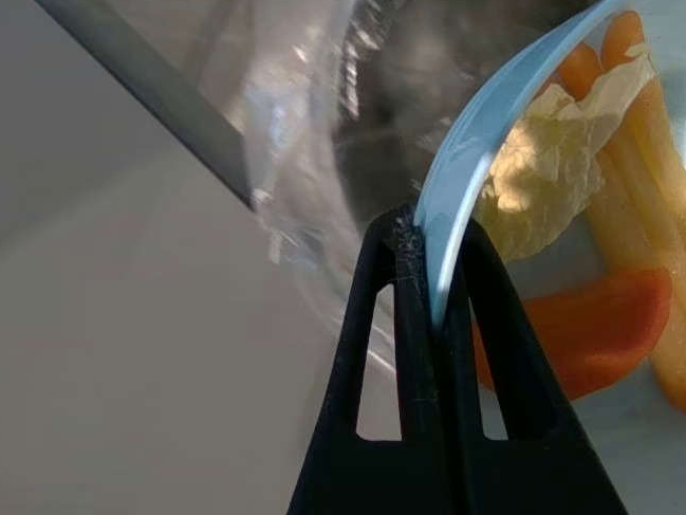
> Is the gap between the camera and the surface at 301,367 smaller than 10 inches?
no
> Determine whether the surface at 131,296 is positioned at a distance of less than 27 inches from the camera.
yes
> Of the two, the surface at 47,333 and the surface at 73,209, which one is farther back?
surface at 73,209
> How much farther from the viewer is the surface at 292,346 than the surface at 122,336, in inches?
3.3
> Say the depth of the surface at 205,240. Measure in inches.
18.6
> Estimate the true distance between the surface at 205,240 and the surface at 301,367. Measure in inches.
4.3
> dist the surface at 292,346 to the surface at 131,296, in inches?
4.4
